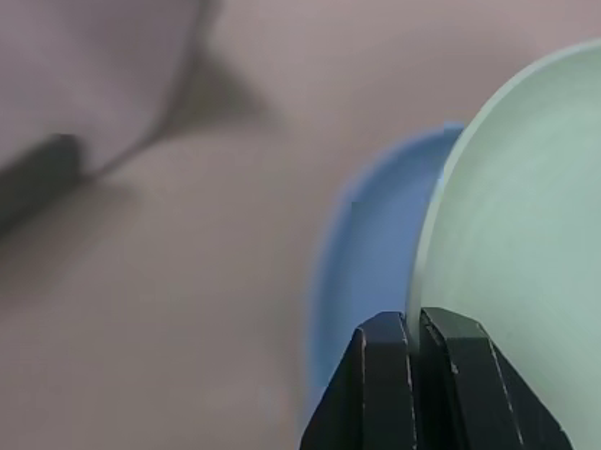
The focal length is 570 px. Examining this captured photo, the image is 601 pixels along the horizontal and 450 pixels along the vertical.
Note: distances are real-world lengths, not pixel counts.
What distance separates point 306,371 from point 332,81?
0.12 meters

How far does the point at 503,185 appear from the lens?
0.441ft

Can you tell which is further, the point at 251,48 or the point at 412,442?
the point at 251,48

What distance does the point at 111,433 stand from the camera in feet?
0.46

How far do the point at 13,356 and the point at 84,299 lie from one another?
0.070 ft

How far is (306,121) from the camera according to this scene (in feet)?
0.69

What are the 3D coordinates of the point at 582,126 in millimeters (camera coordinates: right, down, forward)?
(73, -26, 144)

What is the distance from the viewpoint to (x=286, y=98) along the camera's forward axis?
213mm

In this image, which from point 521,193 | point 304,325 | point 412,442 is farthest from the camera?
point 304,325

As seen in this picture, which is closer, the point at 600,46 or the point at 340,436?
the point at 340,436

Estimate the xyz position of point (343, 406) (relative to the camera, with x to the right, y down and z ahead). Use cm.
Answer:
(0.6, 2.3, 7.0)

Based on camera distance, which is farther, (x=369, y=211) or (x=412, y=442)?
(x=369, y=211)

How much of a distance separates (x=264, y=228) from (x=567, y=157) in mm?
91

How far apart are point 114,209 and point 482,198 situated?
101mm

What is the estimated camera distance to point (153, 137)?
182 mm

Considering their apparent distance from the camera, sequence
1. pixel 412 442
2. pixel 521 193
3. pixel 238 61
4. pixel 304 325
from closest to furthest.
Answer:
pixel 412 442
pixel 521 193
pixel 304 325
pixel 238 61

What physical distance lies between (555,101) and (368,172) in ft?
0.24

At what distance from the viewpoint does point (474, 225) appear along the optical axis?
0.13 meters

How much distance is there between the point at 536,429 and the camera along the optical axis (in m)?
0.07

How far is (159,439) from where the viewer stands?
0.14 meters

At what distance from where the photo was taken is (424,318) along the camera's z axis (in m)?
0.09

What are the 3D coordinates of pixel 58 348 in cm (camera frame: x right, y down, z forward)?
(-6.1, 3.1, 14.5)

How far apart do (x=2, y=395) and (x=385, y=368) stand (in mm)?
105
